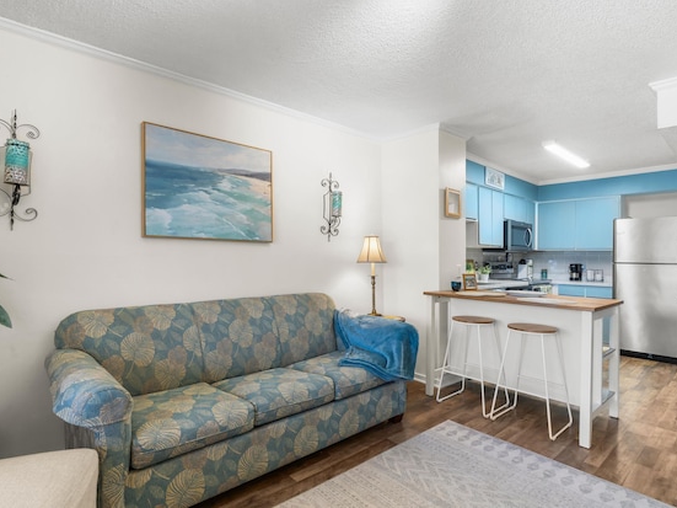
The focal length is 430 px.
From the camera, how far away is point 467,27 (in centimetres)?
242

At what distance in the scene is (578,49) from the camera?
8.72 ft

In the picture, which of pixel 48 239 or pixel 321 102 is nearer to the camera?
pixel 48 239

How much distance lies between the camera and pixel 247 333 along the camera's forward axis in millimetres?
3016

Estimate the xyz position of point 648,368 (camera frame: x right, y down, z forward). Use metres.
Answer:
(3.36, 1.24, 4.73)

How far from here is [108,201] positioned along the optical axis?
2.70 metres

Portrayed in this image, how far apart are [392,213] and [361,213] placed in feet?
1.11

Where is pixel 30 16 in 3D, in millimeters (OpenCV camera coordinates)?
(-1685, -1296, 2310)

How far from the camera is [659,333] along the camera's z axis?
197 inches

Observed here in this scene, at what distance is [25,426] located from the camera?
7.82 feet

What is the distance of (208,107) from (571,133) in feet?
11.5

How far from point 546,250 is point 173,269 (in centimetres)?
585

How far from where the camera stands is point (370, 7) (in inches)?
88.1

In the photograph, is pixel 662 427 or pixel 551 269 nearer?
pixel 662 427

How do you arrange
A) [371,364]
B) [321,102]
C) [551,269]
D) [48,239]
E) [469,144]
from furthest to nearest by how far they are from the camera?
[551,269] > [469,144] > [321,102] > [371,364] > [48,239]

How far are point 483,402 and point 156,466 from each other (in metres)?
2.46

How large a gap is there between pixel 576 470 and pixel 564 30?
100 inches

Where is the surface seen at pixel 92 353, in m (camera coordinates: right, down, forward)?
(-1.39, 0.56, 2.40)

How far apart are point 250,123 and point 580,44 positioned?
2.31m

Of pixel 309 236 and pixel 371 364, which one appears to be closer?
pixel 371 364

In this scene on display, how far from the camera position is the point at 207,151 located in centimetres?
312

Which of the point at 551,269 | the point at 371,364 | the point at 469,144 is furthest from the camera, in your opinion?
the point at 551,269

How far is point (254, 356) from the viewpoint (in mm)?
2996
